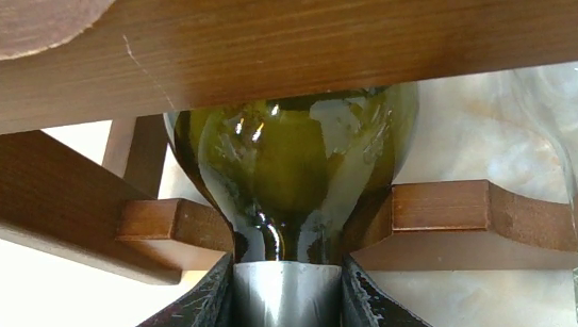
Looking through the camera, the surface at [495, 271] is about 14.7 centimetres away.
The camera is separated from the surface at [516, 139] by 16.4 centimetres.
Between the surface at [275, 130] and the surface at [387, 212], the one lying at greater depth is the surface at [387, 212].
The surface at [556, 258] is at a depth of 12.9 centimetres.
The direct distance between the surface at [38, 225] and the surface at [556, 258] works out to 14.7 centimetres.
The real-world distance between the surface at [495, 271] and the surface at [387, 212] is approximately 5.0 centimetres.
